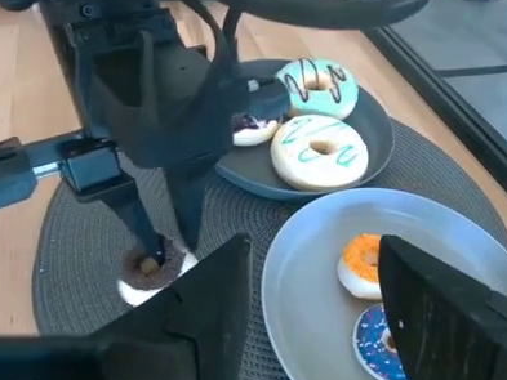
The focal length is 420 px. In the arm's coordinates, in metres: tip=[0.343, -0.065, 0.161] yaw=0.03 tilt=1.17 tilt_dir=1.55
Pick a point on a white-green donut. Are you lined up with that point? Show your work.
White-green donut: pixel (316, 150)
Where the gripper would land, going straight down: below the picture
Gap right in the picture ≈ 0.041 m
Gap up in the picture ≈ 0.222 m
Picture right, in the arm's axes = (cos(yaw), sin(yaw)) = (cos(0.03), sin(0.03)) = (1.000, 0.030)
Picture up, in the arm's axes = (-sin(yaw), cos(yaw)) = (-0.030, 1.000)
Move = gap right × picture right + gap up × picture up = 0.041 × (1.000, 0.030) + 0.222 × (-0.030, 1.000) = (0.034, 0.223) m
Target = tip + move = (0.343, -0.065) + (0.034, 0.223) = (0.377, 0.158) m
Length of the move = √(0.034² + 0.223²) = 0.226 m
Lined up (within 0.02 m)? 0.226 ≥ 0.02, so no
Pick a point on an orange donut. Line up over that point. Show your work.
Orange donut: pixel (361, 264)
Where the gripper would land, going straight down: below the picture
Gap right in the picture ≈ 0.063 m
Gap up in the picture ≈ 0.102 m
Picture right, in the arm's axes = (cos(yaw), sin(yaw)) = (cos(0.03), sin(0.03)) = (1.000, 0.030)
Picture up, in the arm's axes = (-sin(yaw), cos(yaw)) = (-0.030, 1.000)
Move = gap right × picture right + gap up × picture up = 0.063 × (1.000, 0.030) + 0.102 × (-0.030, 1.000) = (0.060, 0.104) m
Target = tip + move = (0.343, -0.065) + (0.060, 0.104) = (0.403, 0.039) m
Length of the move = √(0.060² + 0.104²) = 0.120 m
Already lined up (within 0.02 m)? 0.120 ≥ 0.02, so no
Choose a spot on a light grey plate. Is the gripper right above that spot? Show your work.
Light grey plate: pixel (484, 237)
Where the gripper would land, going straight down: below the picture
Gap right in the picture ≈ 0.166 m
Gap up in the picture ≈ 0.140 m
Picture right, in the arm's axes = (cos(yaw), sin(yaw)) = (cos(0.03), sin(0.03)) = (1.000, 0.030)
Picture up, in the arm's axes = (-sin(yaw), cos(yaw)) = (-0.030, 1.000)
Move = gap right × picture right + gap up × picture up = 0.166 × (1.000, 0.030) + 0.140 × (-0.030, 1.000) = (0.162, 0.145) m
Target = tip + move = (0.343, -0.065) + (0.162, 0.145) = (0.505, 0.080) m
Length of the move = √(0.162² + 0.145²) = 0.217 m
Lined up (within 0.02 m)? 0.217 ≥ 0.02, so no
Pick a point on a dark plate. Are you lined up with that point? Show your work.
Dark plate: pixel (374, 130)
Where the gripper would land, going straight down: below the picture
Gap right in the picture ≈ 0.102 m
Gap up in the picture ≈ 0.269 m
Picture right, in the arm's axes = (cos(yaw), sin(yaw)) = (cos(0.03), sin(0.03)) = (1.000, 0.030)
Picture up, in the arm's axes = (-sin(yaw), cos(yaw)) = (-0.030, 1.000)
Move = gap right × picture right + gap up × picture up = 0.102 × (1.000, 0.030) + 0.269 × (-0.030, 1.000) = (0.094, 0.272) m
Target = tip + move = (0.343, -0.065) + (0.094, 0.272) = (0.437, 0.207) m
Length of the move = √(0.094² + 0.272²) = 0.288 m
Lined up (within 0.02 m)? 0.288 ≥ 0.02, so no
